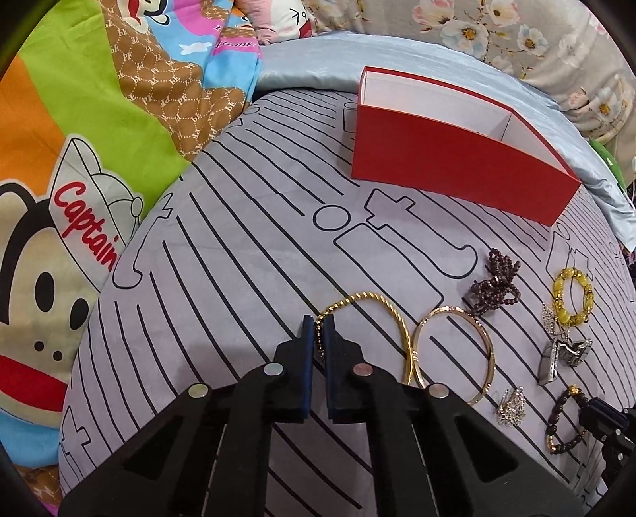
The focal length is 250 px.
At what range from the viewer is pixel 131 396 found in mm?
95

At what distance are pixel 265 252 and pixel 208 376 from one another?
8.2cm

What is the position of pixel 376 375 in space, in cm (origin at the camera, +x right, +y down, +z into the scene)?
(2.0, 3.9, 7.4)

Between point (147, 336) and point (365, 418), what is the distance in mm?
131

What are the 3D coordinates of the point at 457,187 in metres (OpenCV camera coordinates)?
(0.116, -0.059, 0.174)

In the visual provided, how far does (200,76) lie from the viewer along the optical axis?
0.868 ft

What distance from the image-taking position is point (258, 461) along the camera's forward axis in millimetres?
41

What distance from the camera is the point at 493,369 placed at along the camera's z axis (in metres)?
0.106

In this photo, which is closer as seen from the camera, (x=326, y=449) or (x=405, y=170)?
(x=326, y=449)

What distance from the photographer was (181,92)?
250 millimetres

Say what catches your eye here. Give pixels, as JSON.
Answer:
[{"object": "twisted gold bangle", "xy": [373, 314]}, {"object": "plain gold bangle", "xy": [457, 350]}]

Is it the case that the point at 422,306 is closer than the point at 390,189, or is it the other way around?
the point at 422,306

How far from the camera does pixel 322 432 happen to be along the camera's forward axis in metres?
0.096

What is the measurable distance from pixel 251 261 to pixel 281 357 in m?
0.074

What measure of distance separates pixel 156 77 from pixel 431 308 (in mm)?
397

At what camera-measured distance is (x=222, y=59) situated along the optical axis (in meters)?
0.306

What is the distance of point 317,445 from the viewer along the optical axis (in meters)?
0.092

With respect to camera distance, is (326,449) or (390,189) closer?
(326,449)
